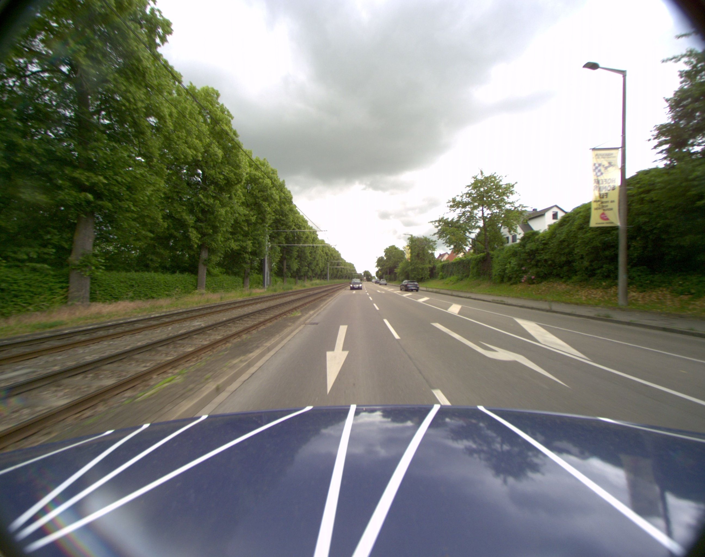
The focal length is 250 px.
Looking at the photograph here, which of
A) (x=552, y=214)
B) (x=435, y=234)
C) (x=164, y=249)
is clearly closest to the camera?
(x=164, y=249)

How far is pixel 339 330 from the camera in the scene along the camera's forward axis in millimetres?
8063

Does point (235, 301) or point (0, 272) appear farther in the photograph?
point (235, 301)

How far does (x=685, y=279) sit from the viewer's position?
11180mm

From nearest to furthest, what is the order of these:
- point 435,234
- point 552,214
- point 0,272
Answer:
point 0,272, point 435,234, point 552,214

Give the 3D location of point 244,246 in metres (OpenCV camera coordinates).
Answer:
(-10.76, -3.36, 24.24)

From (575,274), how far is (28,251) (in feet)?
90.3

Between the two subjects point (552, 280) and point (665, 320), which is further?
point (552, 280)

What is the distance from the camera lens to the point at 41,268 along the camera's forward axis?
975cm

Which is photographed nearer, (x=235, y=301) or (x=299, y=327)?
(x=299, y=327)

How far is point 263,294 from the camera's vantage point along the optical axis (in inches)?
1009

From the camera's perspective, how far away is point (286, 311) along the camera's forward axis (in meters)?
14.5

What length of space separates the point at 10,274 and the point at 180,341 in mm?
7532

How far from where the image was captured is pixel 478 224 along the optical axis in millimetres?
24640

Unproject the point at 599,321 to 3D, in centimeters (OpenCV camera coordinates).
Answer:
(948, 156, 956)

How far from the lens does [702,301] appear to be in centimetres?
990

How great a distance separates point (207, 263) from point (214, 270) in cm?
319

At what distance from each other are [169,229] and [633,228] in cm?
2559

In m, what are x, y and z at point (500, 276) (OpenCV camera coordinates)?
(13.71, -0.43, 23.19)

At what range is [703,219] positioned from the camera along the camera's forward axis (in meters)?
9.87

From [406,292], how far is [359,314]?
1734 cm

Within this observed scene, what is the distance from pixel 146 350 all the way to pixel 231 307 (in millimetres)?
10731

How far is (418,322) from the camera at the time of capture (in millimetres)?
9108
